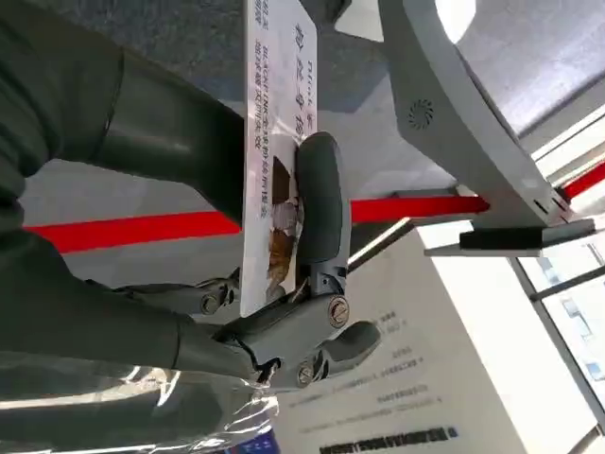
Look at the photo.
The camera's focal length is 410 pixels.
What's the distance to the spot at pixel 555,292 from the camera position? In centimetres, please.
328.8
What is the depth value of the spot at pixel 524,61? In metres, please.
2.179
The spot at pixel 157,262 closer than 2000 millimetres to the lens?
No.
